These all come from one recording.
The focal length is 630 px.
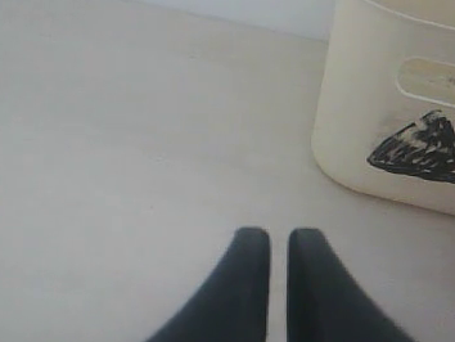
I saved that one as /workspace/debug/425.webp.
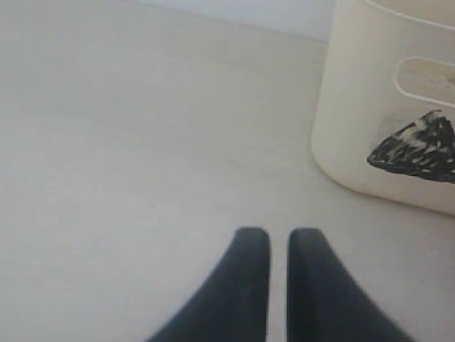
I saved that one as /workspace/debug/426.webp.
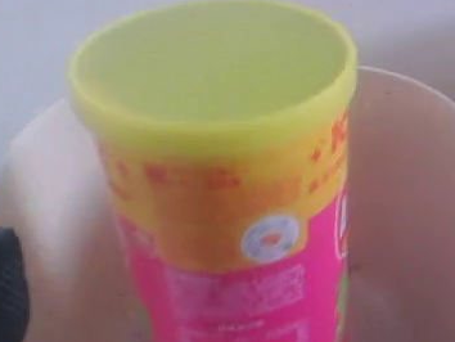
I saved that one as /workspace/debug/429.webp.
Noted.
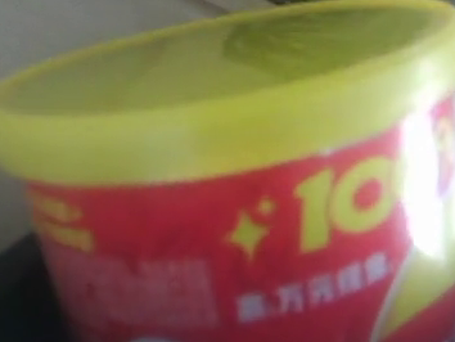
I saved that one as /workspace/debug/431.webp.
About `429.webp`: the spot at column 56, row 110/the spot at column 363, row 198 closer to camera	The spot at column 56, row 110.
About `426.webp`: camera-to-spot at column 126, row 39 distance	0.621 meters.
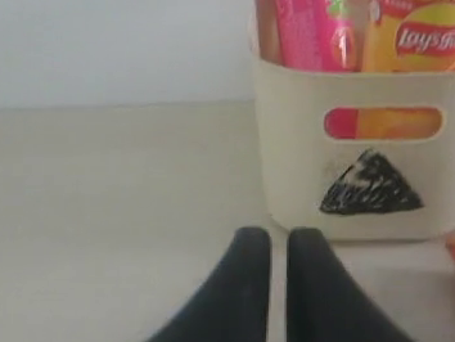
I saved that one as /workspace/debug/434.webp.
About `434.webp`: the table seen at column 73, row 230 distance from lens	0.518 meters.
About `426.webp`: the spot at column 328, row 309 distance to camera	0.085 meters.
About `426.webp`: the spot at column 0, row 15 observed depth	0.623 meters.
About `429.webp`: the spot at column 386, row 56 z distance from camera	0.312 meters.
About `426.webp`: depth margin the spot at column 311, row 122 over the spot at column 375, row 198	0.077 meters.
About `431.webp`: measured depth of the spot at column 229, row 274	0.074 meters.
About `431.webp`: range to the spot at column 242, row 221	0.072 meters.
